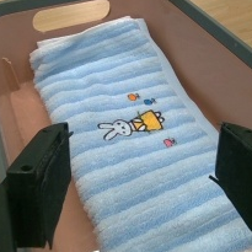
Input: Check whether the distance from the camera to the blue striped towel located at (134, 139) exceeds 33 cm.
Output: No
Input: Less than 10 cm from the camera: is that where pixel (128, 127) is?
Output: No
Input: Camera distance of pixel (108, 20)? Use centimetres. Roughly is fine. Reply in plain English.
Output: The camera sees pixel (108, 20) at a depth of 29 cm.
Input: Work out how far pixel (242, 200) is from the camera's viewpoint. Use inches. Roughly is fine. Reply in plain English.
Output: The estimated depth of pixel (242, 200) from the camera is 3 in.
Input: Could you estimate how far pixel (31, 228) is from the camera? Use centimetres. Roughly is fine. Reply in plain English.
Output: Pixel (31, 228) sits 7 cm from the camera.
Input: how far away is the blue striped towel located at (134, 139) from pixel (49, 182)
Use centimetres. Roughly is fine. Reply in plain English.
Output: The actual distance between pixel (49, 182) and the blue striped towel located at (134, 139) is close to 15 cm.
